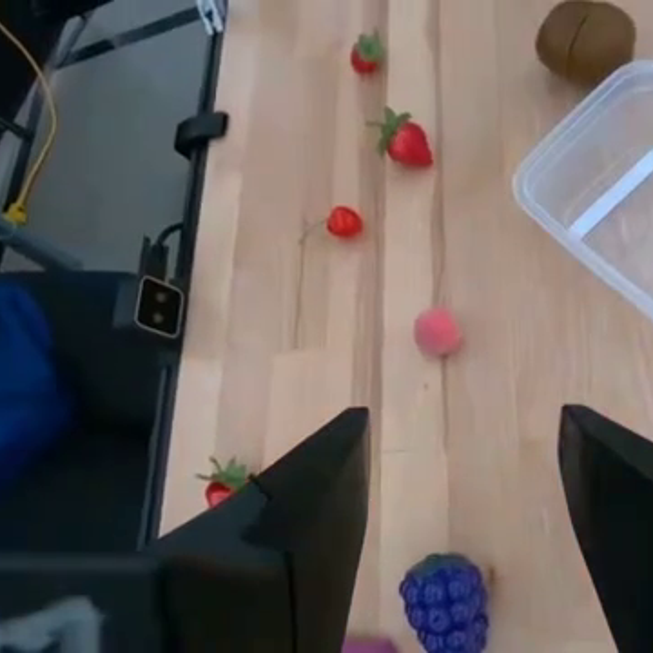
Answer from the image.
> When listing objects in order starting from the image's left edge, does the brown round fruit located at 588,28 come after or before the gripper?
after
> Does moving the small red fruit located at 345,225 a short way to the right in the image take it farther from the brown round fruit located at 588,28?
no
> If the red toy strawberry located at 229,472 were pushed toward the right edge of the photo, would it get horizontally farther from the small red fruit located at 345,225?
no
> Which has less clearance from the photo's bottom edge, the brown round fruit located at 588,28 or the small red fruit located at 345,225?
the small red fruit
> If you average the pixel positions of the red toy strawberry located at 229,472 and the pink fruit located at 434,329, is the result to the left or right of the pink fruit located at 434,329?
left
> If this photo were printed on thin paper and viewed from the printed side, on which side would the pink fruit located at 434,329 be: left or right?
right
